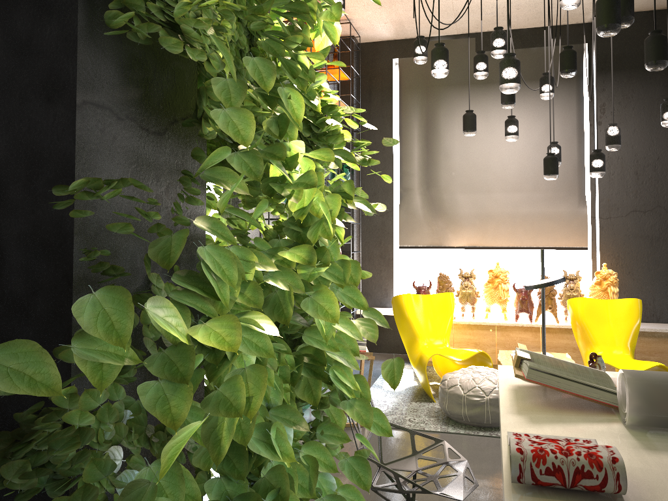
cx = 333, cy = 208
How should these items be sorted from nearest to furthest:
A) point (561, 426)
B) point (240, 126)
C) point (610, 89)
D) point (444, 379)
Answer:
point (240, 126) < point (561, 426) < point (444, 379) < point (610, 89)

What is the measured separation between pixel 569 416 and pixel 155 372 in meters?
1.89

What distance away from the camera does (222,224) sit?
958mm

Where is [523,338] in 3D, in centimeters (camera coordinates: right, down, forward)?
(203, 139, 618)

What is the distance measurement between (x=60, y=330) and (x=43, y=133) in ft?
1.15

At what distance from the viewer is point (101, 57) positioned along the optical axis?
1.08m

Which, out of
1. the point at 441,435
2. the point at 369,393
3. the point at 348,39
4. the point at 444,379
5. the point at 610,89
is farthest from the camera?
the point at 348,39

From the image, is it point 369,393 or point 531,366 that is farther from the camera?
point 531,366

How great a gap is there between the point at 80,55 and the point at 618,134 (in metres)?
4.88

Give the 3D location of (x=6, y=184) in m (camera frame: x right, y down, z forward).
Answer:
(-0.59, -0.04, 1.05)

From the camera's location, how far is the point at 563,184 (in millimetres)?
6714

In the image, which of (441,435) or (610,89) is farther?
(610,89)

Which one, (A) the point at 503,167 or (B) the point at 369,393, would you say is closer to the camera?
(B) the point at 369,393

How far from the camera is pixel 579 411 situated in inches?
86.7

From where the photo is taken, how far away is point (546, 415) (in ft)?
7.07

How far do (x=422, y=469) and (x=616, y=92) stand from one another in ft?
17.3

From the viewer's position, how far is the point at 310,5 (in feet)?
4.29

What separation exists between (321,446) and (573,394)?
1487 mm

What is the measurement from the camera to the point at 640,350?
5877 millimetres

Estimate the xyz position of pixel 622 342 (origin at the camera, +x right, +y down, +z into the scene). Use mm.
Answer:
(2617, 1213, 5243)

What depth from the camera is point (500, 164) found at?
691 centimetres

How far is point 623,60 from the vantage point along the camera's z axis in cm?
640

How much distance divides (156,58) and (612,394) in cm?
197
